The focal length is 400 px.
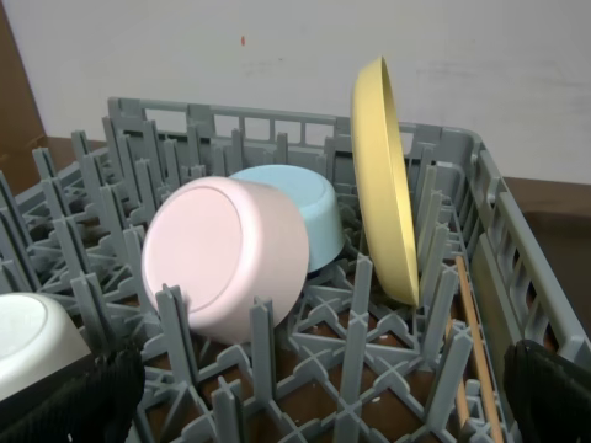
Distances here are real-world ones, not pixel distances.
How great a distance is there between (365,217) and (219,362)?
0.145 metres

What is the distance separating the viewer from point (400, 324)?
30.5 centimetres

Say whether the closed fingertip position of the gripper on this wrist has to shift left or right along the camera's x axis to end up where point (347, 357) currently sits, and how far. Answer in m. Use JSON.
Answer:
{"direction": "right", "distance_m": 0.025}

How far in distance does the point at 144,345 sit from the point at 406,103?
462 millimetres

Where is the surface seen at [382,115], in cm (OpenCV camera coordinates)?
(4.9, -6.0, 22.2)

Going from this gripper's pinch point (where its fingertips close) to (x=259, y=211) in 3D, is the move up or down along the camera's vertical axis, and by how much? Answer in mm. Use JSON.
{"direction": "up", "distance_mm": 41}

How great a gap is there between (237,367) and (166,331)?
68mm

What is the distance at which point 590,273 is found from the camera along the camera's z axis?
378 mm

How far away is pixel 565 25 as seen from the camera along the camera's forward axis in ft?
1.563

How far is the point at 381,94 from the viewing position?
0.228 meters

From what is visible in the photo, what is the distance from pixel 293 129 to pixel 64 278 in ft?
0.959

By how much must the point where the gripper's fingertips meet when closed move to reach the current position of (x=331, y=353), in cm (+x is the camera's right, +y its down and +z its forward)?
(2.1, 6.0, 18.8)

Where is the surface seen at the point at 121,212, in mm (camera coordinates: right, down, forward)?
(-150, -8, 355)

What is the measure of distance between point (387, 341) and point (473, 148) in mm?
252

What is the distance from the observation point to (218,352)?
296mm

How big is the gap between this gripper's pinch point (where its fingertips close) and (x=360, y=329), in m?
0.122

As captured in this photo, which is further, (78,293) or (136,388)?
(78,293)

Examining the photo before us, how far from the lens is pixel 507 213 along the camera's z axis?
0.974 ft

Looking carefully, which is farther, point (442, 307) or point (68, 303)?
point (68, 303)

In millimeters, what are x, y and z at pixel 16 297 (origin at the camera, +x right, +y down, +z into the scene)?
(-135, 37, 201)

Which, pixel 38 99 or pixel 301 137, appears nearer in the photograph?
pixel 301 137

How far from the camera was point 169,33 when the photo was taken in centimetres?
58.5

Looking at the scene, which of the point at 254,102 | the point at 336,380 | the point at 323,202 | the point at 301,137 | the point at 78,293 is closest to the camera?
the point at 78,293

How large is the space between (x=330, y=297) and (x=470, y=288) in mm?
125

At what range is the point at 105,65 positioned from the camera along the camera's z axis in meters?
0.629

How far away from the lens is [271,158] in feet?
1.695

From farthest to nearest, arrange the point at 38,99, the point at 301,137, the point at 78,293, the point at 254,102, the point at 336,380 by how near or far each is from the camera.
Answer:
the point at 38,99
the point at 254,102
the point at 301,137
the point at 336,380
the point at 78,293
